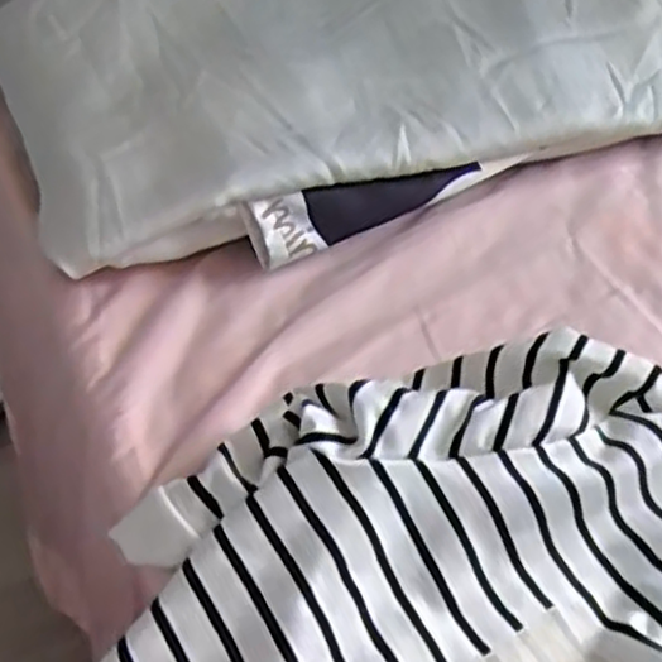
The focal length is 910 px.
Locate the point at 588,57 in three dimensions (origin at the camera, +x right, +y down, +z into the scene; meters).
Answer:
(0.182, -0.193, 0.623)

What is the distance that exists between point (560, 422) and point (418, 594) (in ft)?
0.351

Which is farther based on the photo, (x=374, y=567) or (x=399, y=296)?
(x=399, y=296)

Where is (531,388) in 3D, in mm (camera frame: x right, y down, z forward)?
(99, 28, 444)

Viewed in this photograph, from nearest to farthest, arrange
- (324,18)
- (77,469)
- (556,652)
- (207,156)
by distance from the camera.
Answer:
(556,652), (77,469), (207,156), (324,18)

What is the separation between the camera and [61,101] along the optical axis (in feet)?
1.838

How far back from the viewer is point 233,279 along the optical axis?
532mm

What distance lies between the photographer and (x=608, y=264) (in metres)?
0.566

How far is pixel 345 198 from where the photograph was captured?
54.0 centimetres

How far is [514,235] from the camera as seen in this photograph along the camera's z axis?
0.578 meters

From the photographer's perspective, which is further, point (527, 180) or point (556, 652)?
point (527, 180)

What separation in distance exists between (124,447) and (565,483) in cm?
21.3

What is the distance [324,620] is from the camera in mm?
377

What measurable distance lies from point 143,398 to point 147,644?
0.439ft

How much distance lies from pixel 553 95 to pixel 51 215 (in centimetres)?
32.9

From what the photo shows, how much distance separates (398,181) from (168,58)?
0.543 ft

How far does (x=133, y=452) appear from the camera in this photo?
0.457 metres

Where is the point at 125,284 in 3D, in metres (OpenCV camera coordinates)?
(-0.115, -0.026, 0.520)

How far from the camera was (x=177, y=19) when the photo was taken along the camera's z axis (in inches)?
23.57

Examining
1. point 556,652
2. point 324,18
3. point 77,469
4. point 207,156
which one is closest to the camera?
point 556,652

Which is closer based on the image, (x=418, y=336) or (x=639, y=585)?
(x=639, y=585)

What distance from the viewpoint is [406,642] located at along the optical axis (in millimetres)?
384

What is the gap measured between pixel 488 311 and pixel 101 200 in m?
0.230
